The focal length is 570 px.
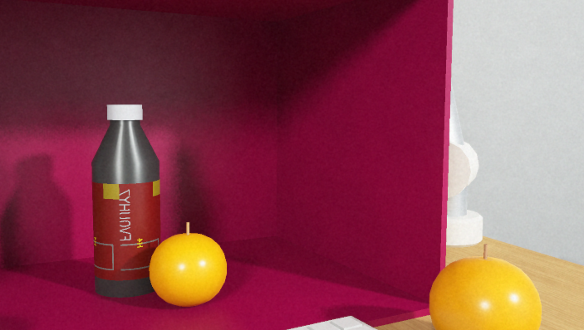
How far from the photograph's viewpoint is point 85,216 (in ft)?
2.014

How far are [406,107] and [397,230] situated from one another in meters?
0.112

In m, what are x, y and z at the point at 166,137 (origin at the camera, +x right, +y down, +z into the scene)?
(-0.143, -0.032, 0.649)

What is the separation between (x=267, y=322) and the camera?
1.435 feet

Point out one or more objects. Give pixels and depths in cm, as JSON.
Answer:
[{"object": "bottle", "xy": [125, 206], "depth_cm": 48.4}]

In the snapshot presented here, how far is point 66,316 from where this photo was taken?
0.446m

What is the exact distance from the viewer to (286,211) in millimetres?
704

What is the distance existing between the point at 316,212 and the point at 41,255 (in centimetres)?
29.6

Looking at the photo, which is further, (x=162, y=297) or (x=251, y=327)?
(x=162, y=297)

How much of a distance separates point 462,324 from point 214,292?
0.196 m

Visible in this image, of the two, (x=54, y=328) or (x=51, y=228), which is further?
(x=51, y=228)

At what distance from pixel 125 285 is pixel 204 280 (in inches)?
3.42

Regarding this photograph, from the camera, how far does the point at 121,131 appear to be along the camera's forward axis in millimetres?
490

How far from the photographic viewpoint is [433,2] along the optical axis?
0.464 meters

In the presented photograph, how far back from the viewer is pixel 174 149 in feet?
2.146

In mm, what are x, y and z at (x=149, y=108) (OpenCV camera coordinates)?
(-160, -64, 636)

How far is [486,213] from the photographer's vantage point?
2.646 m

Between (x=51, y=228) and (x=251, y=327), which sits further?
(x=51, y=228)
